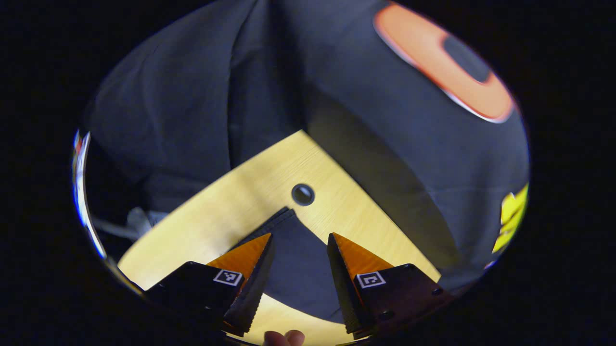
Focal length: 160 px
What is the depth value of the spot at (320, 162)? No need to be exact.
Roughly 16 inches.
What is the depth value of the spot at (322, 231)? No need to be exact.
Roughly 12 inches.
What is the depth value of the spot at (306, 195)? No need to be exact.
Roughly 13 inches.
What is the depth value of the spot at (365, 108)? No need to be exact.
Roughly 9 inches.
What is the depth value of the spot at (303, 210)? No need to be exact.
Roughly 13 inches.
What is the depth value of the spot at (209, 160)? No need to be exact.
Roughly 21 inches.
